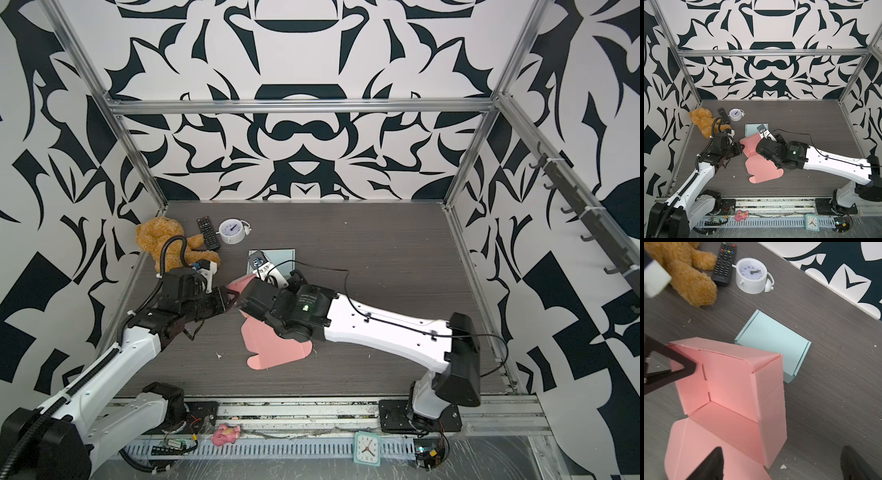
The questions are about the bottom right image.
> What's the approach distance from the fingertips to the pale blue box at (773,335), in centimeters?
Roughly 30.8cm.
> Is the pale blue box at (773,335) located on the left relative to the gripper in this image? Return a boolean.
True
